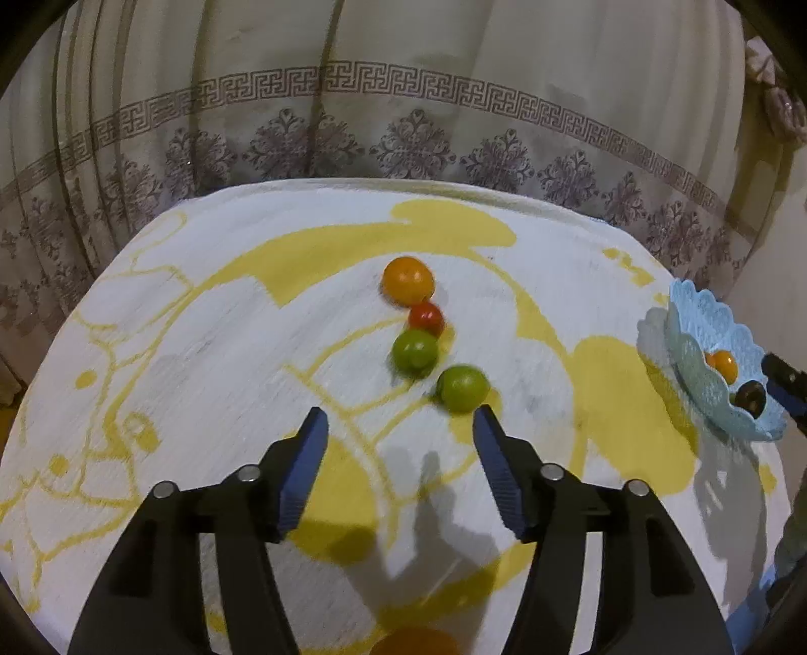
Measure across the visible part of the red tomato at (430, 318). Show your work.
Real span ≈ 2.5 cm
Opposite edges: (410, 311), (444, 324)
Apparent span = √((444 - 410)² + (324 - 311)²) = 36 px
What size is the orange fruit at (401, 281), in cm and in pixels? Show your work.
Real span ≈ 3.9 cm
Opposite edges: (382, 281), (434, 281)
Apparent span = 434 - 382 = 52 px
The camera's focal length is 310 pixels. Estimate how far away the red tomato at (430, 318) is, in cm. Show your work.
Depth = focal length · real span / apparent span = 310 · 2.5 / 36 = 21.5 cm
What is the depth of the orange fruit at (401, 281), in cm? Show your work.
Depth = focal length · real span / apparent span = 310 · 3.9 / 52 = 23.2 cm
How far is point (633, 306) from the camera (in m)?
0.278
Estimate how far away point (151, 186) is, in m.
0.300
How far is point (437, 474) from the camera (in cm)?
15.2
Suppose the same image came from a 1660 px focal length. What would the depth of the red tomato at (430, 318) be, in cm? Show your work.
Depth = focal length · real span / apparent span = 1660 · 2.5 / 36 = 115.3 cm
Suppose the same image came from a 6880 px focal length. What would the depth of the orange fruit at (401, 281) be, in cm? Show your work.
Depth = focal length · real span / apparent span = 6880 · 3.9 / 52 = 516.0 cm
